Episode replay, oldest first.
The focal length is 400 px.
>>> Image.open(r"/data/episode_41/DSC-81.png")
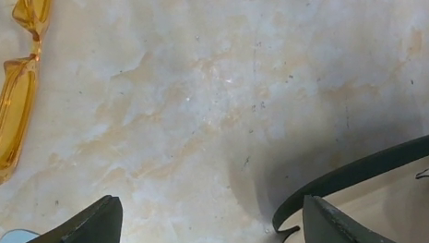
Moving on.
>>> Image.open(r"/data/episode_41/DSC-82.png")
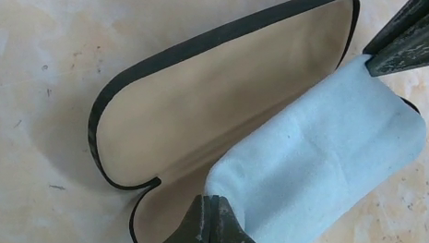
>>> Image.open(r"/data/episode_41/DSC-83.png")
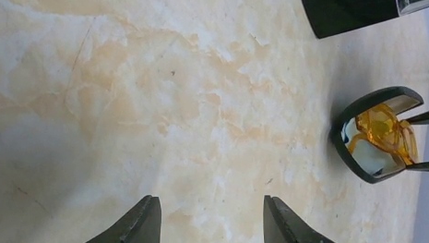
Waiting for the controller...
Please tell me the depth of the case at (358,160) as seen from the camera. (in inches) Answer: 14.5 inches.
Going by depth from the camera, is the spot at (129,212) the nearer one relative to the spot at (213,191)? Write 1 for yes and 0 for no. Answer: 1
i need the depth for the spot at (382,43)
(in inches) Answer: 20.4 inches.
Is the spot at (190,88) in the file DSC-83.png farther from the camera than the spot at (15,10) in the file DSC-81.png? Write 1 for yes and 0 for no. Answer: 1
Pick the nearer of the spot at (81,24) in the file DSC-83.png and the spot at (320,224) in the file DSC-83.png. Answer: The spot at (81,24) in the file DSC-83.png.
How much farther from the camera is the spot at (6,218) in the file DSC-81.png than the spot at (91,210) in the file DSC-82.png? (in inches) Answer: 1.5 inches.
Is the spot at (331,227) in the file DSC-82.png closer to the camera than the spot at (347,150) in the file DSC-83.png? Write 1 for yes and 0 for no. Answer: 1
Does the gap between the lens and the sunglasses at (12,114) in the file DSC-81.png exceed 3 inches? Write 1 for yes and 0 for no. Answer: 1
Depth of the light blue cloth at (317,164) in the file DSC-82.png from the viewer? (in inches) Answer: 6.7 inches.
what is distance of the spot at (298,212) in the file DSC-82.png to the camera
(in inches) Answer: 6.3 inches.
